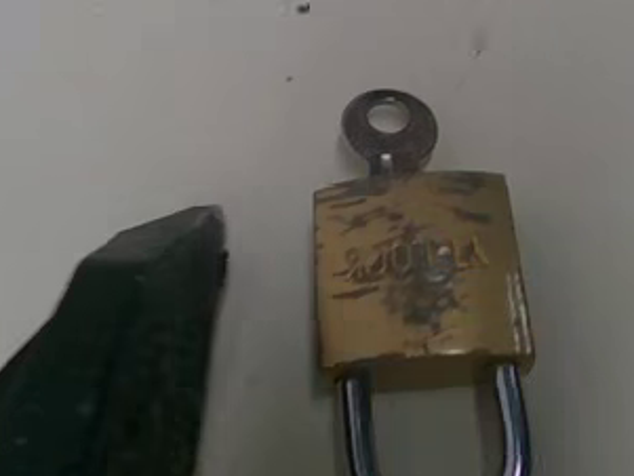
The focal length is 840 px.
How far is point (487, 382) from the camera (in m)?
0.094
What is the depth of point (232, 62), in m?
0.121
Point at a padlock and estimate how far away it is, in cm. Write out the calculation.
Location: (422, 298)
Edges: (318, 332), (527, 312)
Size in pixels = sqrt((527 - 318)^2 + (332 - 312)^2) = 210 px
Actual size ≈ 2.3 cm
Depth = focal length * actual size / size in pixels = 840 * 2.3 / 210 = 9.2 cm
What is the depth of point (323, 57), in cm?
12.1
